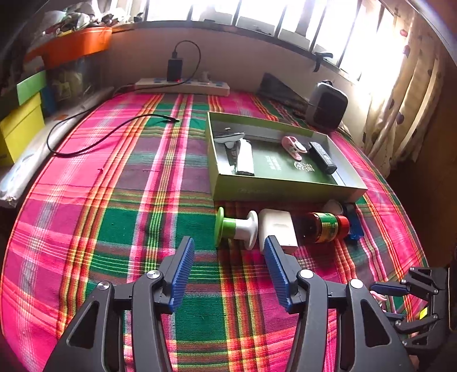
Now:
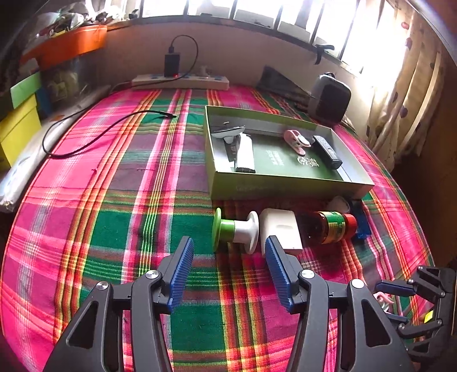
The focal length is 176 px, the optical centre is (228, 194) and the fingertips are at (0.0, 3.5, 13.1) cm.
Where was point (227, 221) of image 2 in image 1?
[228, 219]
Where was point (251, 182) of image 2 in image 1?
[250, 184]
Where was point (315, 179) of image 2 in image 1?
[310, 183]
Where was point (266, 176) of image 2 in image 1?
[265, 179]
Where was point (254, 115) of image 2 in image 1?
[254, 122]
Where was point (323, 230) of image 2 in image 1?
[317, 231]
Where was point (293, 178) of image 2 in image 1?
[289, 182]
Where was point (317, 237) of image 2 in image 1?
[312, 236]
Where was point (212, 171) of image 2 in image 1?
[215, 173]
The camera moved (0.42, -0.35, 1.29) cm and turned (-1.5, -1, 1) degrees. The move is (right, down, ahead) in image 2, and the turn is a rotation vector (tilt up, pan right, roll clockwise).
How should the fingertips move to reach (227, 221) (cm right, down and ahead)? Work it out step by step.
Same point in image 1: (228, 219)
Lens distortion: small
With the camera's turn undone = (228, 219) rotated by (1.5, 1, -1) degrees = (231, 214)
Shift in y = 214 - 221 = -7 px, too small to triangulate
Estimated depth ≈ 13.0 cm
Right of the camera = (x - centre x) · depth / focal length = (227 - 228) · 13.0 / 176 = -0.1 cm
Down from the camera = (y - centre y) · depth / focal length = (221 - 194) · 13.0 / 176 = 2.0 cm
Offset = (right, down, depth) - fingertips = (-0.1, 2.0, 13.0) - (0.0, 3.5, 13.1) = (-0.1, -1.5, -0.1) cm
Between the fingers? maybe
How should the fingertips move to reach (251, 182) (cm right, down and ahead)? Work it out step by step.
Same point in image 1: (250, 184)
Lens distortion: small
With the camera's turn undone = (250, 184) rotated by (1.5, 1, -1) degrees = (253, 179)
Shift in y = 179 - 182 = -3 px, too small to triangulate
Estimated depth ≈ 15.3 cm
Right of the camera = (x - centre x) · depth / focal length = (251 - 228) · 15.3 / 176 = 2.0 cm
Down from the camera = (y - centre y) · depth / focal length = (182 - 194) · 15.3 / 176 = -1.0 cm
Offset = (right, down, depth) - fingertips = (2.0, -1.0, 15.3) - (0.0, 3.5, 13.1) = (2.0, -4.5, 2.2) cm
Between the fingers? no
